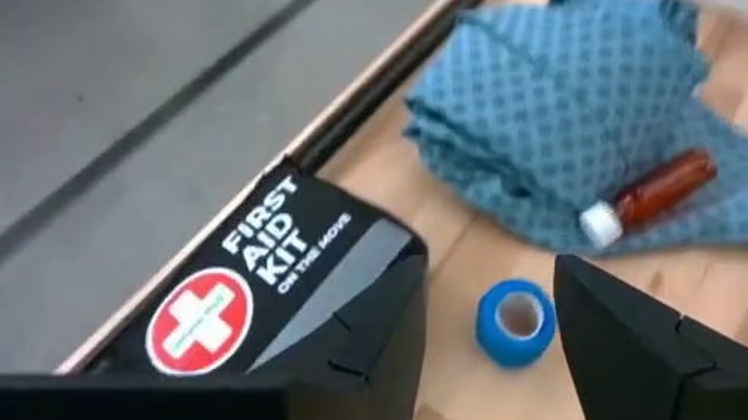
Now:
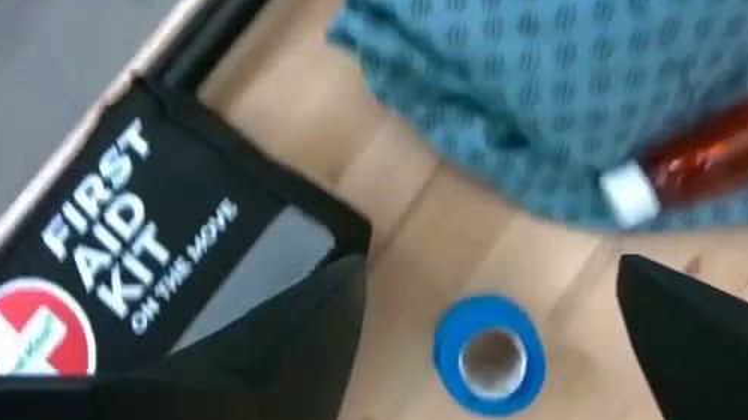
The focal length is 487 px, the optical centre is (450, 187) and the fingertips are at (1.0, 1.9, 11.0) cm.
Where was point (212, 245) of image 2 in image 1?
[334, 238]
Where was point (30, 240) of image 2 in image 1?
[213, 246]
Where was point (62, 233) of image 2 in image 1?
[236, 239]
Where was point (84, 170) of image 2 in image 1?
[253, 204]
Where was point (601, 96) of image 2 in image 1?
[569, 153]
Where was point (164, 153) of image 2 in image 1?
[305, 190]
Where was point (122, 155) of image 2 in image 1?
[279, 194]
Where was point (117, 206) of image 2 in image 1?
[274, 220]
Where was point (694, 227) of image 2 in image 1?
[650, 244]
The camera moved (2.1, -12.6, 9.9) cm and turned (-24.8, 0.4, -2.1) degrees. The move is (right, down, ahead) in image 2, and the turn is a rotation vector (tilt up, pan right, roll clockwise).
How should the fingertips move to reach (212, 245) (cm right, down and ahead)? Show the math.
Same point in image 1: (334, 238)
Lens distortion: small
With the camera's turn undone = (334, 238) rotated by (24.8, -0.4, 2.1) degrees = (326, 16)
Parallax in y = 16 - 245 = -229 px
Pixels from centre = 16 - 187 = -171 px
Depth = (focal length × move down - pixels from centre × move ahead) / parallax = (487 × (-12.6) - (-171) × 9.9) / (-229) = (-6136.2 - (-1692.9)) / (-229) = -4443.3 / (-229) = 19.4 cm
Right of the camera = (x - centre x) × depth / focal length = (212 - 450) × 19.4 / 487 = -9.5 cm
Down from the camera = (y - centre y) × depth / focal length = (245 - 187) × 19.4 / 487 = 2.3 cm
Offset = (right, down, depth) - fingertips = (-9.5, 2.3, 19.4) - (1.0, 1.9, 11.0) = (-10.5, 0.4, 8.4) cm
If I closed now, would that point be between the fingertips? no
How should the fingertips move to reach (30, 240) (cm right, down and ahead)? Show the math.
Same point in image 1: (213, 246)
Lens distortion: small
With the camera's turn undone = (213, 246) rotated by (24.8, -0.4, 2.1) degrees = (199, 20)
Parallax in y = 20 - 240 = -220 px
Pixels from centre = 20 - 187 = -167 px
Depth = (focal length × move down - pixels from centre × move ahead) / parallax = (487 × (-12.6) - (-167) × 9.9) / (-220) = (-6136.2 - (-1653.3)) / (-220) = -4482.9 / (-220) = 20.4 cm
Right of the camera ≈ -17.9 cm
Down from the camera ≈ 2.3 cm
Offset = (right, down, depth) - fingertips = (-17.9, 2.3, 20.4) - (1.0, 1.9, 11.0) = (-18.9, 0.4, 9.4) cm
If I closed now, would that point be between the fingertips? no
